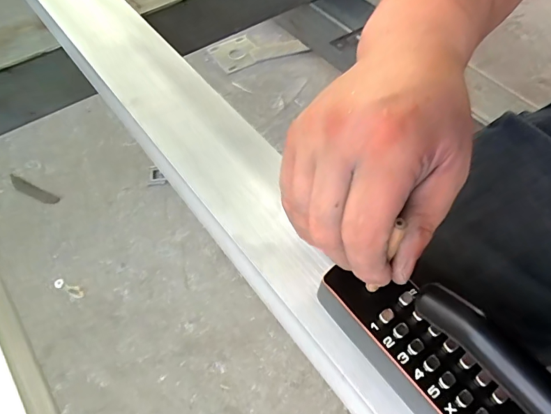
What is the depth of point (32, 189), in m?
0.872
